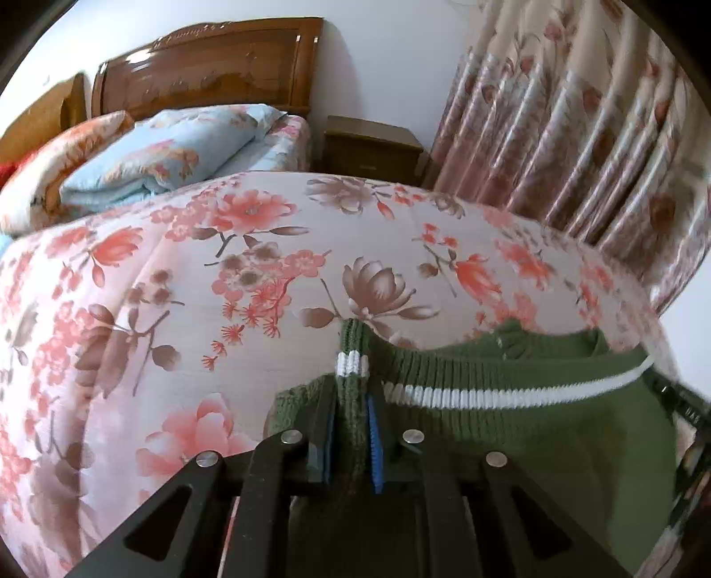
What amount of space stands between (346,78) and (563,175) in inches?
46.69

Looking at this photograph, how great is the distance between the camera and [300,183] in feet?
0.867

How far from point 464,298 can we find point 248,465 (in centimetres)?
18.6

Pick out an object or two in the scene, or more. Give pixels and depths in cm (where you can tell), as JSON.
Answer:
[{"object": "bed", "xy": [186, 285], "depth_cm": 16.4}, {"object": "small green knitted sweater", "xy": [533, 426], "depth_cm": 12.2}, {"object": "curtain", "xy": [577, 133]}, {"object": "folded blue quilt", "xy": [169, 150], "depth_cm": 46.2}, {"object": "headboard", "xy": [213, 67]}]

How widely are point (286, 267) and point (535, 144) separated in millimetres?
824

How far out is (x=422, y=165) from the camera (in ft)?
4.202

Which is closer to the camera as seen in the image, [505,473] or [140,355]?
[505,473]

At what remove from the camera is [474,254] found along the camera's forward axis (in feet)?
0.780

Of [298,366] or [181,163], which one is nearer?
[298,366]

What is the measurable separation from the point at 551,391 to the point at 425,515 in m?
0.142

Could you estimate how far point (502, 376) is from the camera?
138 millimetres

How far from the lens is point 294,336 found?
157 millimetres

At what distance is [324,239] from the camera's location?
0.698 ft

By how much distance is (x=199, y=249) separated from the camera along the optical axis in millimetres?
185

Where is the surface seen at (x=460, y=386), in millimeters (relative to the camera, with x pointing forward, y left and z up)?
(134, -59, -40)

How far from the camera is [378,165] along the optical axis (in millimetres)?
1165

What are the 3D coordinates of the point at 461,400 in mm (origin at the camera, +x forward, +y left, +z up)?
(130, -58, -47)

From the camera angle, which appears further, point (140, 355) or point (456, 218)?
point (456, 218)
